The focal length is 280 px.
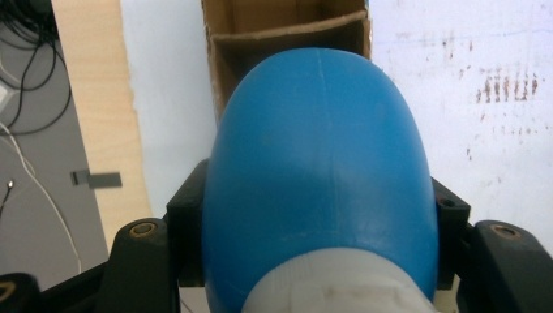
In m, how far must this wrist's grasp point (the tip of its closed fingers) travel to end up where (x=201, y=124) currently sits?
0.276

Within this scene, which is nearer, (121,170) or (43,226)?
(121,170)

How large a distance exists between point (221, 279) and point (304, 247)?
0.022m

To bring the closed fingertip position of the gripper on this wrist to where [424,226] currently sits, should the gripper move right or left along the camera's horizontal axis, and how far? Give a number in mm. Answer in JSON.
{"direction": "right", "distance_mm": 27}

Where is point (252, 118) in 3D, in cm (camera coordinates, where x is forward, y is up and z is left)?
(7.5, 1.0, 0.6)

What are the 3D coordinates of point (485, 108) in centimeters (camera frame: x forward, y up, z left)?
(34.9, 6.0, -26.0)

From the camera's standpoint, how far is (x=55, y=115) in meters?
1.043

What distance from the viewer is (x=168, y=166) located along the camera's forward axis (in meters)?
0.377

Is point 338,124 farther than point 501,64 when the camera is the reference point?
No

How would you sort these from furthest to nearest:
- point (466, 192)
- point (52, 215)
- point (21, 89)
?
1. point (52, 215)
2. point (21, 89)
3. point (466, 192)

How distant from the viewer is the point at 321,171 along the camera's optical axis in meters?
0.066

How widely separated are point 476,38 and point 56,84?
1244mm

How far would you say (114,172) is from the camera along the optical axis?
38.9 cm

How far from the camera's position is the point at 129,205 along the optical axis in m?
0.399

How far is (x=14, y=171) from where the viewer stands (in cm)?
108.9

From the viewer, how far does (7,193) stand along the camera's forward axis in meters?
1.108

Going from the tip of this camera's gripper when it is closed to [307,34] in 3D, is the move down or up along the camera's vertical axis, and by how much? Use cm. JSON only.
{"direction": "up", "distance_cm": 8.6}

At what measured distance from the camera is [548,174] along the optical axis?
0.369 meters

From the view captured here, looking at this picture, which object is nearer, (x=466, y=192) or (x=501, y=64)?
(x=501, y=64)

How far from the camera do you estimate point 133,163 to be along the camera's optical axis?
385 mm

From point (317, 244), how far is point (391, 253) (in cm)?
1.7

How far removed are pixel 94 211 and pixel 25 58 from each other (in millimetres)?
605

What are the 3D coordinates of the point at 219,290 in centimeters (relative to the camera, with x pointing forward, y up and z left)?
(6.6, -3.1, 1.3)

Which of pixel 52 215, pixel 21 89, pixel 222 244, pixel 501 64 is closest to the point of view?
pixel 222 244

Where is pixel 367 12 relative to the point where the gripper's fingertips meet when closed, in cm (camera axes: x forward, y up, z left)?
(5.9, 9.6, -4.6)

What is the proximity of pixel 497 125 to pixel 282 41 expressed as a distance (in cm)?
32.3

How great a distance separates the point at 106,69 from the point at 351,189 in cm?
38.9
